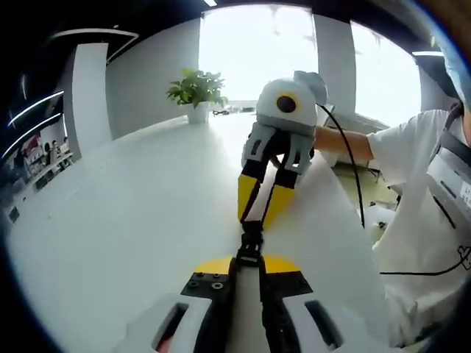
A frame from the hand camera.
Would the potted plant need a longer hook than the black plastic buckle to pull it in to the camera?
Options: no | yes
yes
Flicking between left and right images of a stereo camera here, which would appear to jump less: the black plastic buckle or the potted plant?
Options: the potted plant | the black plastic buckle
the potted plant
